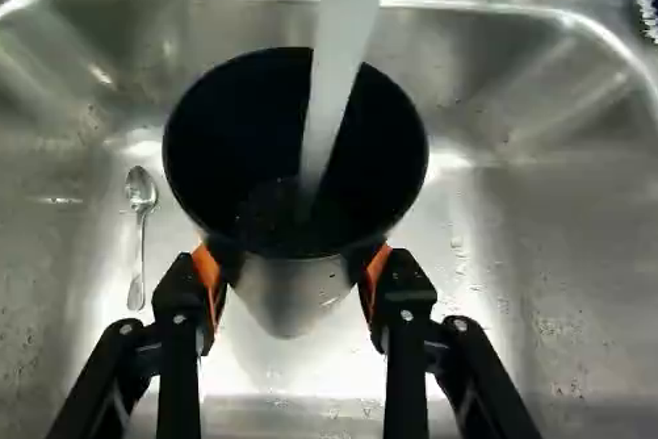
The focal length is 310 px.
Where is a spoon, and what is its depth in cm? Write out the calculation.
Position in the image: (141, 192)
Opposite edges: (141, 167), (141, 308)
Size in the image = 308 - 167 = 141 px
Real size ≈ 16.9 cm
Depth = focal length × real size / size in the image = 310 × 16.9 / 141 = 37.2 cm
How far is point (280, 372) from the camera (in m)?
0.35
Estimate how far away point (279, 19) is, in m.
0.27
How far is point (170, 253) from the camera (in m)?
0.39
